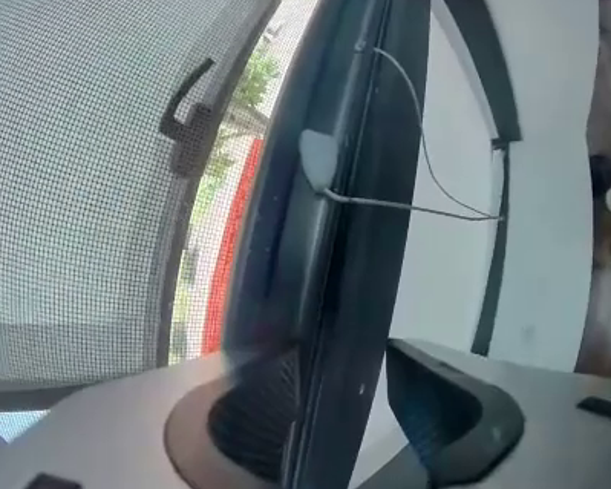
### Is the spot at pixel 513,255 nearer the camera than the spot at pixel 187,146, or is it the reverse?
Going with the spot at pixel 187,146.

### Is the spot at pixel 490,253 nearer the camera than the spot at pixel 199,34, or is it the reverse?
Going with the spot at pixel 199,34.

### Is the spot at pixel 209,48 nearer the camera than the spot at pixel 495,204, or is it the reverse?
Going with the spot at pixel 209,48.

